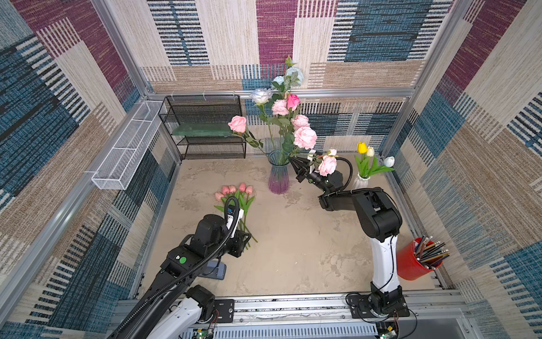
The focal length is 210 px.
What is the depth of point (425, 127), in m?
0.930
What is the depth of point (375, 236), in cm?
57.6
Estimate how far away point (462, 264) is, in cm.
76.5
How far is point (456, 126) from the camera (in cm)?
77.1
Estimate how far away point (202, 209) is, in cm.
101.2
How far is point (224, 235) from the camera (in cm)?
64.3
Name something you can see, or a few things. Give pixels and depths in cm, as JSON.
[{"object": "black wire shelf rack", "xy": [199, 125], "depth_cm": 108.4}, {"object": "white wire mesh basket", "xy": [141, 125], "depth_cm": 88.2}, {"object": "white tulip bud", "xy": [389, 161], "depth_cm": 78.4}, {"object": "cream white tulip", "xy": [370, 152], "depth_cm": 83.2}, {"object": "green mat on shelf", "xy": [183, 129], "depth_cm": 100.3}, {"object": "yellow tulip", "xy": [362, 148], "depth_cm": 83.3}]
